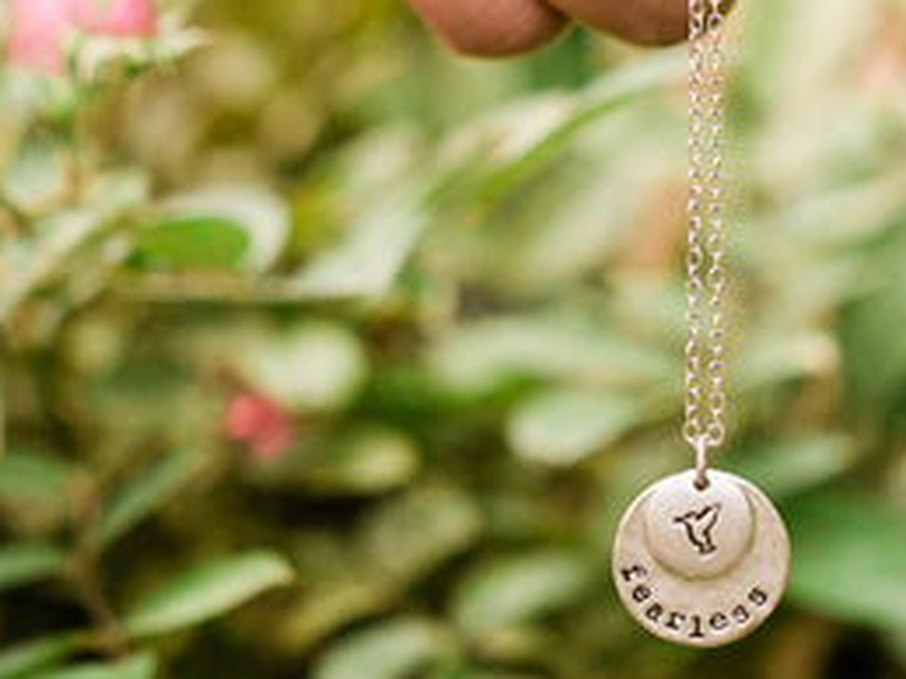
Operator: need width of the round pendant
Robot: 2 centimetres
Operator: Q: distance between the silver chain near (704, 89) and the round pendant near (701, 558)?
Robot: 6 centimetres
